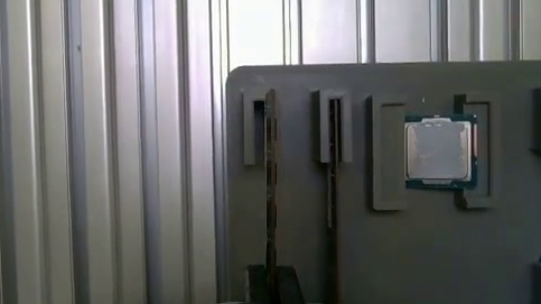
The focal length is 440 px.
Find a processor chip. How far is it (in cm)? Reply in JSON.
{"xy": [440, 143], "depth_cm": 21.9}
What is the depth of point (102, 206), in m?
0.237
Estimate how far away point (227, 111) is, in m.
0.230
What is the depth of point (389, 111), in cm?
22.0
